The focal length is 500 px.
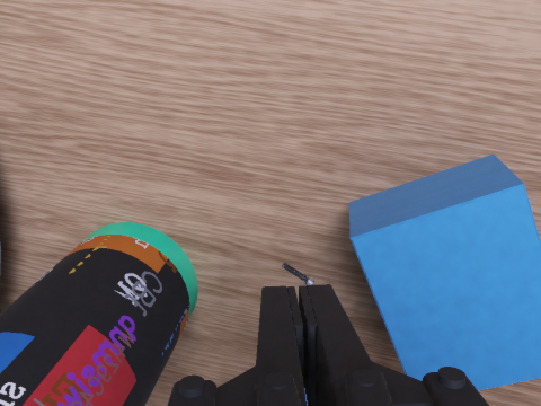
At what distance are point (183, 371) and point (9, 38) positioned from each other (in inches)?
7.52

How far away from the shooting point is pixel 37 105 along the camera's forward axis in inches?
9.11

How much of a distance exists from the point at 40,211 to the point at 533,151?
0.763ft

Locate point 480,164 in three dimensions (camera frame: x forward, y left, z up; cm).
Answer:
(20.5, -8.5, 1.6)

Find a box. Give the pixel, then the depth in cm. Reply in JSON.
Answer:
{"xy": [462, 275], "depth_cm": 18.9}

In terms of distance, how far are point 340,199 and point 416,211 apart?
45 mm

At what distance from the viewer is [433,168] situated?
0.710 ft

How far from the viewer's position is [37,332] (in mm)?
162

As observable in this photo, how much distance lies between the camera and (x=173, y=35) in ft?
0.693

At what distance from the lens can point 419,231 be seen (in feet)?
0.607

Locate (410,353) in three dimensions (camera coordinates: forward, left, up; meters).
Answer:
(0.204, -0.057, -0.061)

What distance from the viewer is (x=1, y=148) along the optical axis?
0.242 m

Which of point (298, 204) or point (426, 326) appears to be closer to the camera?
point (426, 326)

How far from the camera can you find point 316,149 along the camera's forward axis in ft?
0.723

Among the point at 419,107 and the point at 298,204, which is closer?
the point at 419,107

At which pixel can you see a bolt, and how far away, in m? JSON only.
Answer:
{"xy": [299, 274], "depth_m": 0.240}

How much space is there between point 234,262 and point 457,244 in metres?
0.107

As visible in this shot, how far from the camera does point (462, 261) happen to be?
7.36 inches
